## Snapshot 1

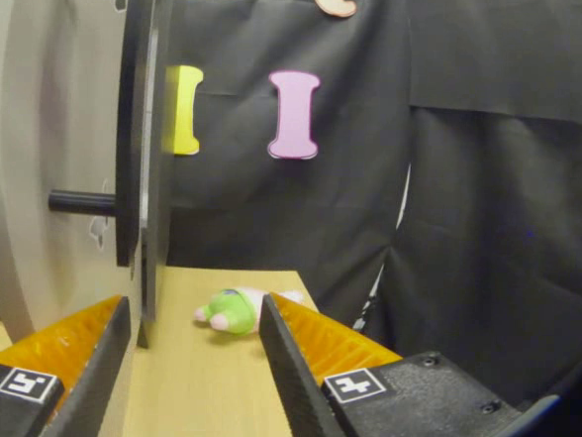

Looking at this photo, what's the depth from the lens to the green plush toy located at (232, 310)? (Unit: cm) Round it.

approx. 53 cm

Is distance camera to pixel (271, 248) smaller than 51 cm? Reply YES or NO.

NO

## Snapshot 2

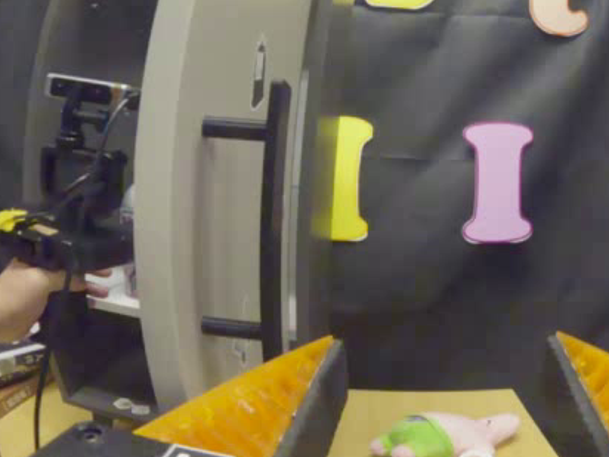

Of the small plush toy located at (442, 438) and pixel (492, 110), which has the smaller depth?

the small plush toy located at (442, 438)

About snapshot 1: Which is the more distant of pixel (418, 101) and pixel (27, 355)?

pixel (418, 101)

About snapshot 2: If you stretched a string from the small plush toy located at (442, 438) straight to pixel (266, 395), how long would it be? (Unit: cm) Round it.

approx. 51 cm

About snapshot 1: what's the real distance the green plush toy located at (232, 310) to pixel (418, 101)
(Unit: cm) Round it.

approx. 75 cm

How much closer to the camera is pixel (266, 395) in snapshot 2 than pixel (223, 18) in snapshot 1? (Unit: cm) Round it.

51 cm

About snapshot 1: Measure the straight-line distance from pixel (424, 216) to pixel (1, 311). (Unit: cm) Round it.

approx. 88 cm

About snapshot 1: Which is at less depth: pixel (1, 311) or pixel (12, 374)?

pixel (12, 374)

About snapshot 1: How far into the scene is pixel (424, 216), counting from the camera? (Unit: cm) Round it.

approx. 82 cm

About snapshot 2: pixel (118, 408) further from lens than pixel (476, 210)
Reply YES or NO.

NO

